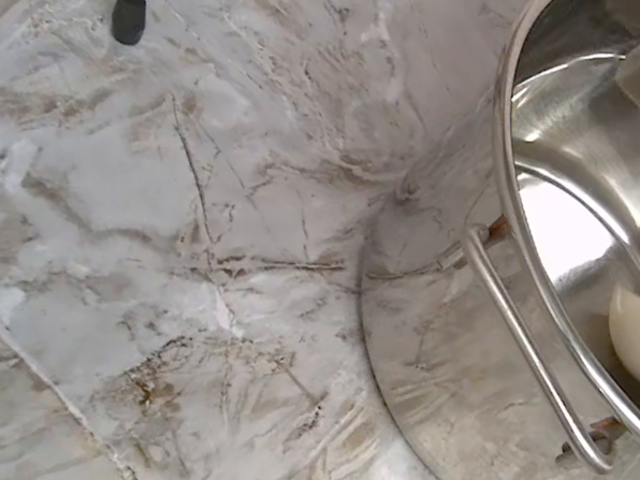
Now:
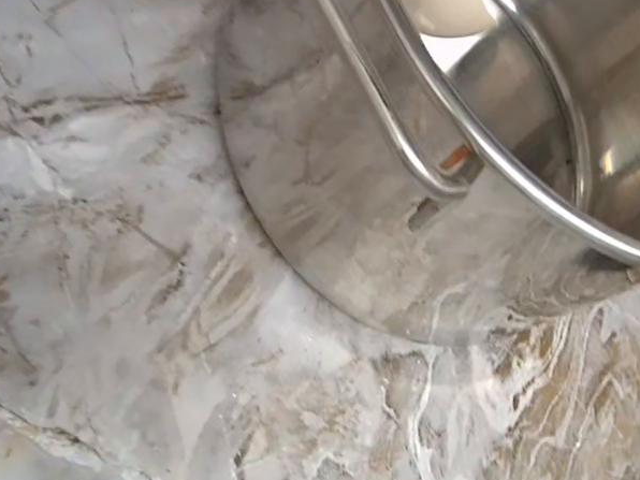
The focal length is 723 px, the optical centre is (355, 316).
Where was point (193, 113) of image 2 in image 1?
[347, 283]
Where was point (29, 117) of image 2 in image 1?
[221, 268]
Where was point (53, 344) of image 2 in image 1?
[206, 455]
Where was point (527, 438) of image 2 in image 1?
out of view
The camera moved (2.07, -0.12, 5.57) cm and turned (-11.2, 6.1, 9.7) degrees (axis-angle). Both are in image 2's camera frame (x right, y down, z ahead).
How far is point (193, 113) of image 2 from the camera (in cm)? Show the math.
Match in image 1: (347, 283)
Lens distortion: small, but non-square pixels can throw off triangulation
Depth ~ 36.2 cm
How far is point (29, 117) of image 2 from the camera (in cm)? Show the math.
Match in image 1: (221, 268)
Lens distortion: small, but non-square pixels can throw off triangulation
Depth ~ 32.6 cm
